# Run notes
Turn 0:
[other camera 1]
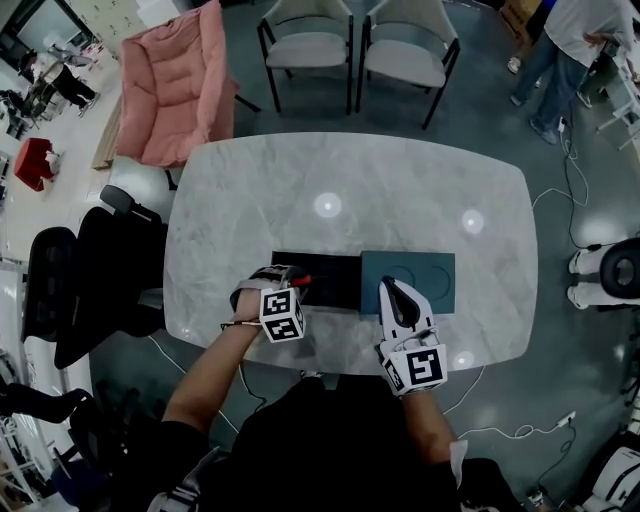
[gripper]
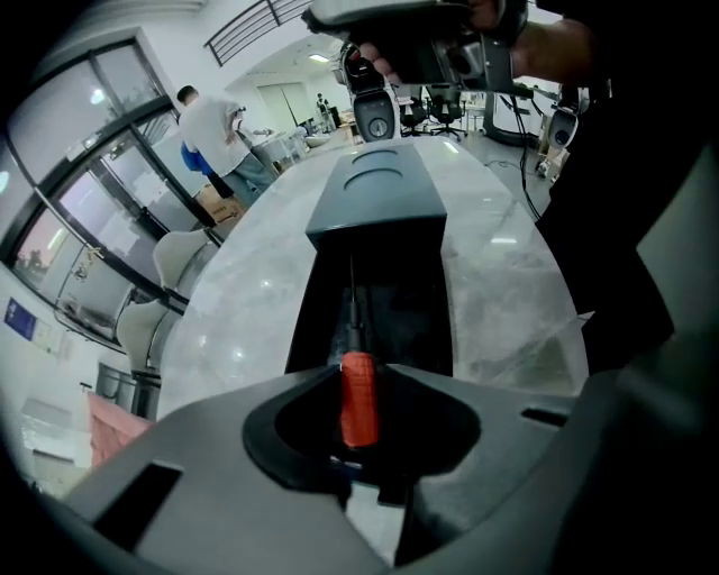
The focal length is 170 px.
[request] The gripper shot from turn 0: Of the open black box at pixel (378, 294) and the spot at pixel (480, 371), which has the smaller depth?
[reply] spot at pixel (480, 371)
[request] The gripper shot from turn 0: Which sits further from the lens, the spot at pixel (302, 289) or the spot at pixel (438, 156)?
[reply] spot at pixel (438, 156)
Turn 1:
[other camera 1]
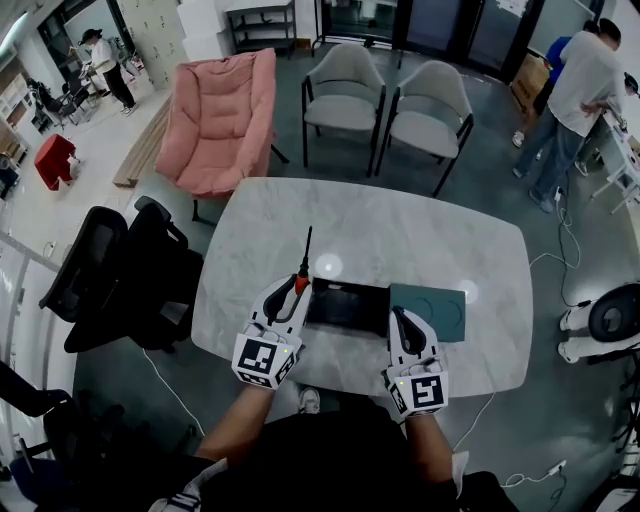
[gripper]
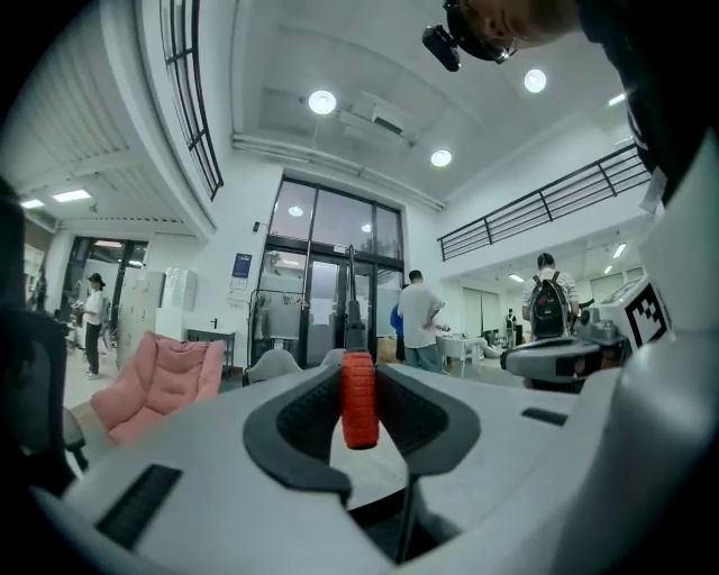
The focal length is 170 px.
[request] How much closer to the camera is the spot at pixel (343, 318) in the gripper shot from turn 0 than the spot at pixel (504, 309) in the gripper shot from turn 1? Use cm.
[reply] 615.3
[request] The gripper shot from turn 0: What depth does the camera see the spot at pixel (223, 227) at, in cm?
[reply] 248.1
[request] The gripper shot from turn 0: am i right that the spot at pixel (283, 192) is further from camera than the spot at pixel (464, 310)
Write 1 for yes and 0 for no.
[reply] 1
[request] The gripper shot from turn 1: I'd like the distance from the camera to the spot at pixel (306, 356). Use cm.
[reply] 330.8
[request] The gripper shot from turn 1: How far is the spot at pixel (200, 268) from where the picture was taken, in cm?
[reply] 232.7
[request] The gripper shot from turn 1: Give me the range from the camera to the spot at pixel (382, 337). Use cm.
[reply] 402.1
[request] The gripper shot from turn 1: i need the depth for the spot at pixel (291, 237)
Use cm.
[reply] 347.8
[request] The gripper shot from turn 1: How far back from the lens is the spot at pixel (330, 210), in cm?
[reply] 404.8
